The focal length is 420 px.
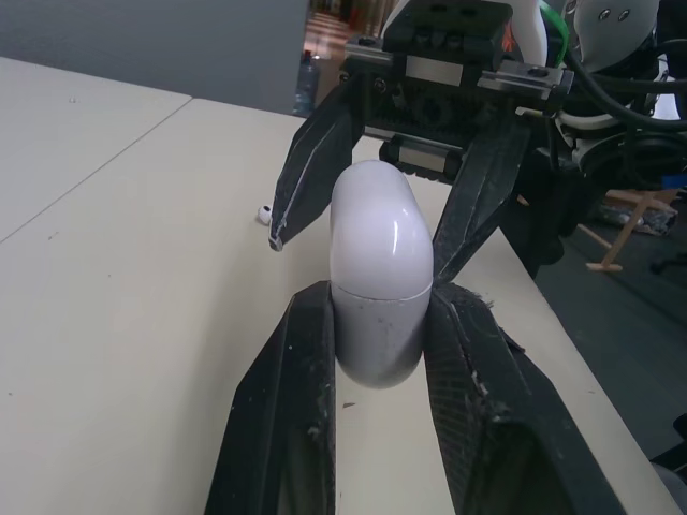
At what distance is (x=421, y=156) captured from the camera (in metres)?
0.16

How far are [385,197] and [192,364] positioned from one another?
0.567 feet

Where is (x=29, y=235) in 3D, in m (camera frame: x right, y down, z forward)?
(-0.211, -0.014, 0.282)

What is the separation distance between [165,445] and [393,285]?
0.15m

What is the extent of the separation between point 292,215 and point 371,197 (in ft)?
0.13

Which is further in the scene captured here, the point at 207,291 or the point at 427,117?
the point at 207,291

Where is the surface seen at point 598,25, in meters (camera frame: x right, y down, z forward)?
(0.139, -0.127, 0.228)

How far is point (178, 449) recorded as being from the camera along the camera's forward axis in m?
0.18

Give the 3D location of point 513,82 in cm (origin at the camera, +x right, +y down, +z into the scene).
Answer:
(5.6, -5.8, 13.8)

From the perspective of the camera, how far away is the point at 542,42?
17.4 cm

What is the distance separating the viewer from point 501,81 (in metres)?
0.14

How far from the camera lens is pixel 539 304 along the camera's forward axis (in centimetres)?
33.5

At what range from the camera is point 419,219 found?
0.09 meters

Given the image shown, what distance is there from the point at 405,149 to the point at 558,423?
12.2 cm

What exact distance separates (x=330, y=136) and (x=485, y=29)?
6.2 centimetres

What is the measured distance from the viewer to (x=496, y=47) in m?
0.13

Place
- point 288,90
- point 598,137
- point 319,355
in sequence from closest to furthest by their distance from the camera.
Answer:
point 319,355 → point 598,137 → point 288,90

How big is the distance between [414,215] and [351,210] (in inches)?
0.51

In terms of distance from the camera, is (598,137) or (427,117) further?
(598,137)

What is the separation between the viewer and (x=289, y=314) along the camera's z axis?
0.258 feet

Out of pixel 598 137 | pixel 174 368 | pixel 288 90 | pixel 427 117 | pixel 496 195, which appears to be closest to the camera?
pixel 496 195

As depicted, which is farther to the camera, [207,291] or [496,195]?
[207,291]

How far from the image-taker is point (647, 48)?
235 millimetres
